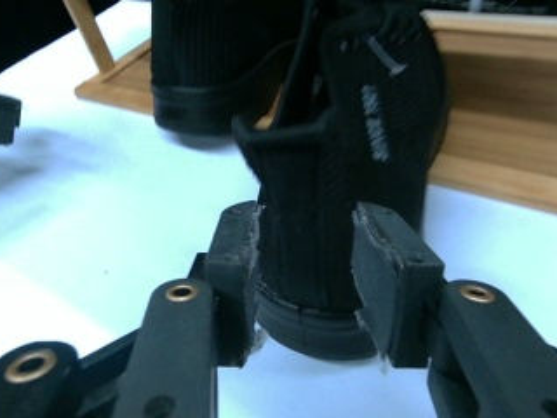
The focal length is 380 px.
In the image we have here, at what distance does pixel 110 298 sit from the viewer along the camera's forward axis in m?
0.22

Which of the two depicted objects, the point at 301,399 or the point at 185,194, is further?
the point at 185,194

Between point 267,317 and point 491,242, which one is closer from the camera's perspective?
point 267,317

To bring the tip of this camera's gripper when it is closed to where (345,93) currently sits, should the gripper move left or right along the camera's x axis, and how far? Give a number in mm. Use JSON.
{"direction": "right", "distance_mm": 19}

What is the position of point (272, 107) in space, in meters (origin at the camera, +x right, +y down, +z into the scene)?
(-0.005, -0.086, 0.319)

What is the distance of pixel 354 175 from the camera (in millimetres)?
147

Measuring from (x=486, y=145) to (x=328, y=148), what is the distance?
0.17 m

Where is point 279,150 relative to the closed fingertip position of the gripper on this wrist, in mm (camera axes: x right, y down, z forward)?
(-7, -27, 25)

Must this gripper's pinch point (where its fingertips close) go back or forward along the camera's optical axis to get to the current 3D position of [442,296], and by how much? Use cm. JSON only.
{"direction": "back", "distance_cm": 4.2}

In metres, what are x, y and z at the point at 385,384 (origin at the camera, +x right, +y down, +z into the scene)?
(0.048, 0.078, 0.170)

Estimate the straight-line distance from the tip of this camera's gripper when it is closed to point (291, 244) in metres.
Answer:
0.04

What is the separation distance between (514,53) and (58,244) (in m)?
0.39

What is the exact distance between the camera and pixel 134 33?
0.48 metres

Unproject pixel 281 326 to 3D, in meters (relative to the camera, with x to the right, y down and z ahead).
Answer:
(0.001, 0.054, 0.175)

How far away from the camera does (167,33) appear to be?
245mm

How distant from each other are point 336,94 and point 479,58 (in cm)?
25.5

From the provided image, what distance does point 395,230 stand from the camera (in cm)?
8.8

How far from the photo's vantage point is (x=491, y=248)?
0.684 ft

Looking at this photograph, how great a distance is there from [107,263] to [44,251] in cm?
5.1

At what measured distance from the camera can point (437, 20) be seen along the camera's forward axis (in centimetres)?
38.2

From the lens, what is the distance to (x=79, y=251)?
0.807 ft

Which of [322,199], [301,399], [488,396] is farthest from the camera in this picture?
[301,399]

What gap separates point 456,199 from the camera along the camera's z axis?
234 mm

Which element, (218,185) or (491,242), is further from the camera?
(218,185)

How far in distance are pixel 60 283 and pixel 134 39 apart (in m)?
0.35

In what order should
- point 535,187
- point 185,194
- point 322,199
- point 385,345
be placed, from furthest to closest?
1. point 185,194
2. point 535,187
3. point 322,199
4. point 385,345

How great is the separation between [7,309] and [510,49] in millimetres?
428
